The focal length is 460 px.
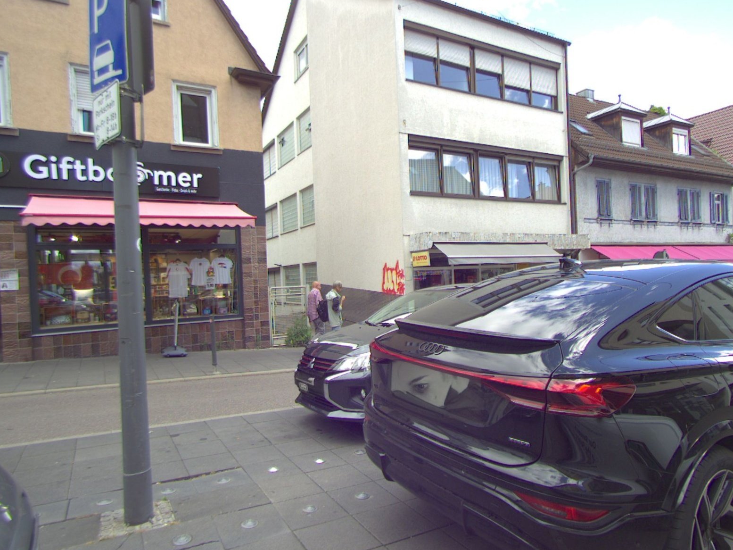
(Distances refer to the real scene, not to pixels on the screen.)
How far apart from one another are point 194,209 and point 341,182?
319 inches

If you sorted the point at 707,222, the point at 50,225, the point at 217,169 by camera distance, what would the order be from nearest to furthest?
the point at 50,225 → the point at 217,169 → the point at 707,222

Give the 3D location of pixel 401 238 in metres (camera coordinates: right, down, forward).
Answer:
(1.09, -1.09, 14.37)

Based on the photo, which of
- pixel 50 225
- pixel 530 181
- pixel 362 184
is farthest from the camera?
pixel 530 181

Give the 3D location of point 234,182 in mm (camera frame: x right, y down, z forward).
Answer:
(-3313, -2224, 11665)

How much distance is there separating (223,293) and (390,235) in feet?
17.6

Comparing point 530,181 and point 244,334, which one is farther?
point 530,181

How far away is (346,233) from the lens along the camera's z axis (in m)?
17.5

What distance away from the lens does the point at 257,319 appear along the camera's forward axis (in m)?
12.0

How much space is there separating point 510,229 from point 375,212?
4962mm

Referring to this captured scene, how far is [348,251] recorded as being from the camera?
57.1 ft

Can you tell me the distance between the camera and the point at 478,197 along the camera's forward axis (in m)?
15.9

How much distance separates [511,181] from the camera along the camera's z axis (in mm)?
17156

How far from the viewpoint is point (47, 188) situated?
9.76 m

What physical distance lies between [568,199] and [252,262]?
1255 centimetres

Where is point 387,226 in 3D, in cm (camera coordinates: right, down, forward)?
(68, -150, 1498)

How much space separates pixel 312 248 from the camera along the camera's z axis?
2135 centimetres

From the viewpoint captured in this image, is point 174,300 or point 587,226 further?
point 587,226

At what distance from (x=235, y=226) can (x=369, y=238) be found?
544 cm

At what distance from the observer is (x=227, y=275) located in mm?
11847

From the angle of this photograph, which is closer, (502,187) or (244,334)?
(244,334)

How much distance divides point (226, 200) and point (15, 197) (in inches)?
164

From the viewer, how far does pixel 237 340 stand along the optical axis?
38.6 feet
